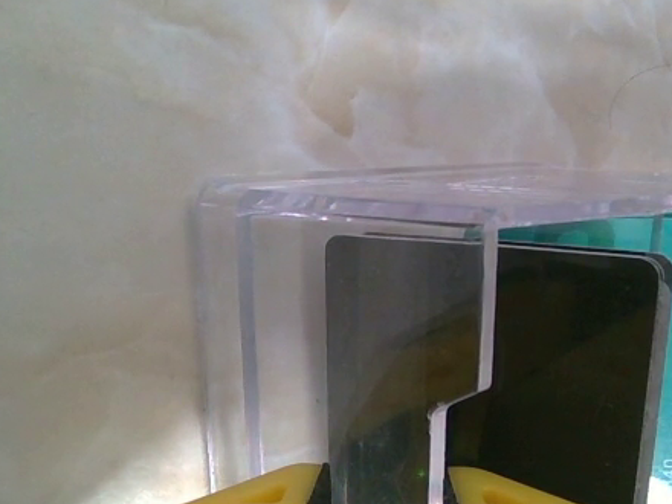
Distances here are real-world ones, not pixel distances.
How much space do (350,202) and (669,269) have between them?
56 millimetres

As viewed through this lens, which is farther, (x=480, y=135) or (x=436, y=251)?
(x=480, y=135)

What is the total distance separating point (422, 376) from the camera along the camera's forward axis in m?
0.080

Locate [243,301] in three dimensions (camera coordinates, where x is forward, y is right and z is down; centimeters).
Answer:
(10.6, -1.6, 0.9)

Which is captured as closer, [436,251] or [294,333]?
[436,251]

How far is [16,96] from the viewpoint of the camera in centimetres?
8.2

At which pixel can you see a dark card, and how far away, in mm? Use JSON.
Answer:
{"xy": [573, 378], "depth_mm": 89}

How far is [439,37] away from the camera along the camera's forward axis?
0.412 feet

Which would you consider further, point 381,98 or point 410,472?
point 381,98

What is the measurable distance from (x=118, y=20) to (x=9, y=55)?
15 millimetres

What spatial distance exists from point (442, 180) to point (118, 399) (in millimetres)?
78

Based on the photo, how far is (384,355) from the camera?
8.5cm

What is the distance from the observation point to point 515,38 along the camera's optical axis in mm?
140

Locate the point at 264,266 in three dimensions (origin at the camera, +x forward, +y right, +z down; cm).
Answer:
(10.8, -1.2, 0.3)

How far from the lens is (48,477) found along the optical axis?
0.091 metres

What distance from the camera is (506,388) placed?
0.307 feet

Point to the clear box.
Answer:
[222, 332]

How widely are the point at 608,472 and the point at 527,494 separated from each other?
2.1 cm

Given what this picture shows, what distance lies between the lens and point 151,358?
3.86 inches
